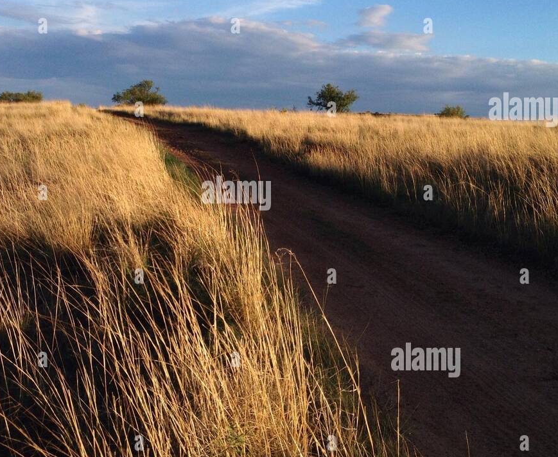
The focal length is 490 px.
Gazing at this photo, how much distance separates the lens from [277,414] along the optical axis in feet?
8.40

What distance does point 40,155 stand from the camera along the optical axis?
9.57 m

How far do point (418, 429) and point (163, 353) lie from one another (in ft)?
5.77

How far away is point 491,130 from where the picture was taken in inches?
591

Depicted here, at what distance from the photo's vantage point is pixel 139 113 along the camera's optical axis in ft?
102

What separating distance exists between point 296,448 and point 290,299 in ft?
5.36

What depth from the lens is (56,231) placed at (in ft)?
17.1

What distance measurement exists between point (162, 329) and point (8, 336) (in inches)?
48.1

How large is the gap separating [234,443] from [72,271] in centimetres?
329

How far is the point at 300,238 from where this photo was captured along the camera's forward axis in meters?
7.01

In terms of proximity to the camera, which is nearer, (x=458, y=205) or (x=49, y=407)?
(x=49, y=407)

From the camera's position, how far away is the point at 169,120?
28818mm

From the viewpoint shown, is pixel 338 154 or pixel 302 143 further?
pixel 302 143

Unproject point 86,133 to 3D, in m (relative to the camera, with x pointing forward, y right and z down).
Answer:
(14.47, -5.85, -2.88)

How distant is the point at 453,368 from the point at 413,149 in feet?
28.0

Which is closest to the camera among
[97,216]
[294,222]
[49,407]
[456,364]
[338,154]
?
[49,407]

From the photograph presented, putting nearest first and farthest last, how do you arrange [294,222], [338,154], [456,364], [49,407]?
1. [49,407]
2. [456,364]
3. [294,222]
4. [338,154]

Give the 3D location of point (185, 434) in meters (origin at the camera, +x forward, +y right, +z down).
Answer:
(2.31, -0.44, 0.98)

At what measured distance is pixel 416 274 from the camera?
19.0 ft

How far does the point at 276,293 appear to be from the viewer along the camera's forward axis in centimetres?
371

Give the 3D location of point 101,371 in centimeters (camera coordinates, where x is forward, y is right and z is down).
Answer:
(338, -125, 101)

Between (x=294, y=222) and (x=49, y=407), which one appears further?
(x=294, y=222)

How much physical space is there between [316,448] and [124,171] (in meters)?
5.82
